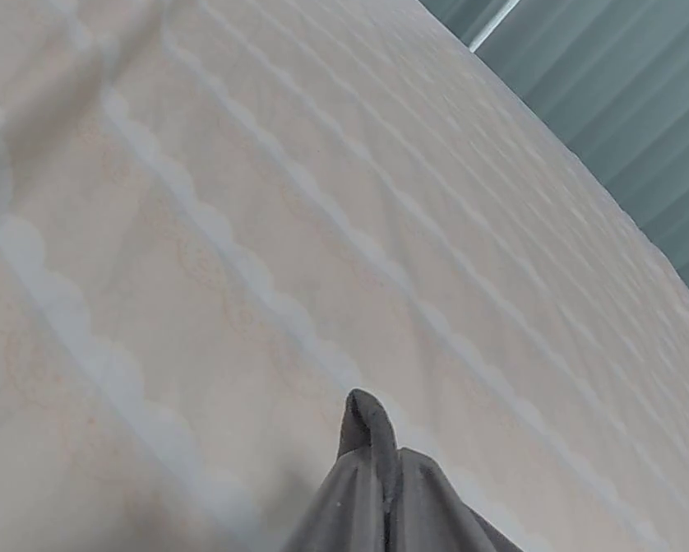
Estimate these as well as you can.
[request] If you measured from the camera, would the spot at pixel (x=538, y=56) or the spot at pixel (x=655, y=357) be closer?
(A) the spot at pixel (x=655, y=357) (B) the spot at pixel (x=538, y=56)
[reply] (A) the spot at pixel (x=655, y=357)
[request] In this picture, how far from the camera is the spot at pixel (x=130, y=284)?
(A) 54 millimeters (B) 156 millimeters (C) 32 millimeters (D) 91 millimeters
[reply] (B) 156 millimeters
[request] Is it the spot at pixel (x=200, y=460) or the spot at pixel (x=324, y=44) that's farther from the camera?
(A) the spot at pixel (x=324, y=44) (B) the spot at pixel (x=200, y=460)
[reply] (A) the spot at pixel (x=324, y=44)
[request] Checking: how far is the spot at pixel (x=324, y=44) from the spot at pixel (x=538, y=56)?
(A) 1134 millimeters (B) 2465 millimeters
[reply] (A) 1134 millimeters
